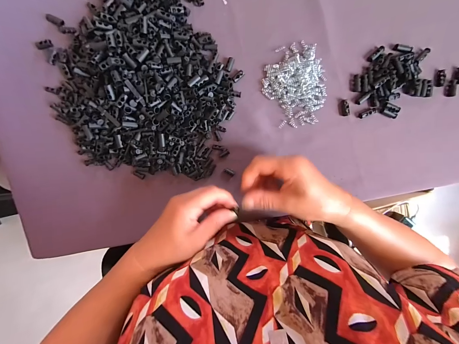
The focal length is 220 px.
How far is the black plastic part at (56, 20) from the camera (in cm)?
28.0
